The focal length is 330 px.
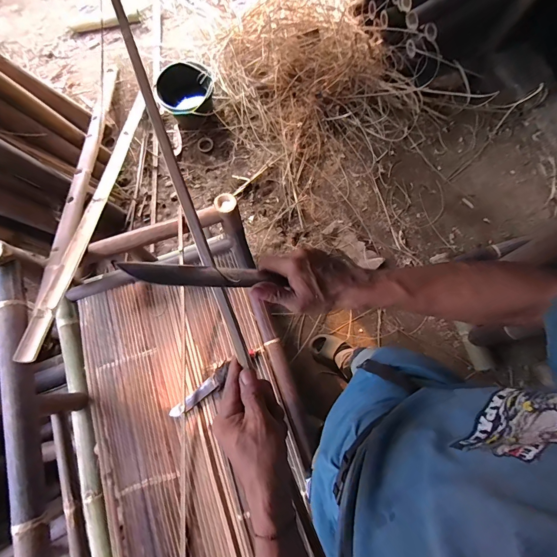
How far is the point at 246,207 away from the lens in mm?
1564

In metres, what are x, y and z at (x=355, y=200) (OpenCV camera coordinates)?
(0.367, -0.371, 1.552)

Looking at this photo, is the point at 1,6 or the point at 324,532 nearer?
the point at 324,532

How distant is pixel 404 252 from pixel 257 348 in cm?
83.2

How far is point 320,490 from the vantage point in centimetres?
48.0

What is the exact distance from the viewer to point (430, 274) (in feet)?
1.26

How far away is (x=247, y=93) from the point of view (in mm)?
1554

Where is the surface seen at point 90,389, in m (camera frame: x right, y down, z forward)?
(-0.596, 0.353, 1.033)

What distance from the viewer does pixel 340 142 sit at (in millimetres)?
1597

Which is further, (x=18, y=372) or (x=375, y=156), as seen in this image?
(x=375, y=156)

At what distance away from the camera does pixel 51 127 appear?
49.24 inches

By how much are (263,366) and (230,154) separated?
108.1 centimetres

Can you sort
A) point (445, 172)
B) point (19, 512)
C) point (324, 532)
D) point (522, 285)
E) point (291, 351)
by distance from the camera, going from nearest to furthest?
point (522, 285)
point (324, 532)
point (19, 512)
point (291, 351)
point (445, 172)

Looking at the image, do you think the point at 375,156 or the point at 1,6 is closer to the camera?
the point at 375,156

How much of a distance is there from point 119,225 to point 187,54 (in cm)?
96.6

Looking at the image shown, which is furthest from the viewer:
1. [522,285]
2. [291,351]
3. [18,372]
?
[291,351]

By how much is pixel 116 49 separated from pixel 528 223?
228.0cm

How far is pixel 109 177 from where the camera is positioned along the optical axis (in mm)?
1272

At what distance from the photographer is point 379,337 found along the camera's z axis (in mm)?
1359

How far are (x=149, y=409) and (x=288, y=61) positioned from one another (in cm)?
160.2

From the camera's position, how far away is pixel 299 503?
1.153ft

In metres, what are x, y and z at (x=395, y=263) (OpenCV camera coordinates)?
(0.521, -0.065, 1.457)

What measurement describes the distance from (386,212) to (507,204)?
0.55m
